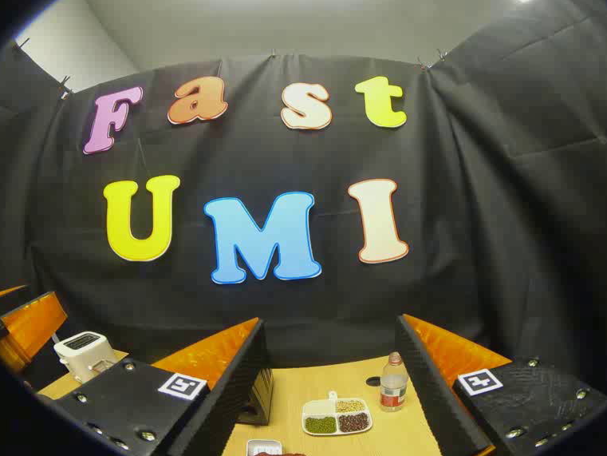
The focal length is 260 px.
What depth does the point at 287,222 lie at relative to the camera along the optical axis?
30.67 inches

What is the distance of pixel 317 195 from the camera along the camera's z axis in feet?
2.616

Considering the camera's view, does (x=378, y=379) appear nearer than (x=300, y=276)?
Yes

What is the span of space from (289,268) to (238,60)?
945 millimetres

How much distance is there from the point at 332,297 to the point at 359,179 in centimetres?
44.0

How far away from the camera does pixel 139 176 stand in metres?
0.746

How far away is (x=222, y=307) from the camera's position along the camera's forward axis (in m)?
0.731

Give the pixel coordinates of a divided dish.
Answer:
(337, 416)

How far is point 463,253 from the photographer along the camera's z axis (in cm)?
75.3

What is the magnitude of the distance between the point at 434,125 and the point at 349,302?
83.6 centimetres

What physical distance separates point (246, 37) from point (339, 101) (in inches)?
25.79

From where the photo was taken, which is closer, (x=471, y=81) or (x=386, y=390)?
(x=386, y=390)

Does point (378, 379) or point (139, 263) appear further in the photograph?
point (139, 263)

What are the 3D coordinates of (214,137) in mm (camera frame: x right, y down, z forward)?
(-312, -342, 786)

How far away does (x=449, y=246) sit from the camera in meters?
0.771

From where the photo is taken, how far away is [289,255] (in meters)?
0.766

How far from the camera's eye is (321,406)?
47.1cm

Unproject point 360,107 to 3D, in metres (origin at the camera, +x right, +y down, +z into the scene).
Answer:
(0.213, -0.523, 0.860)
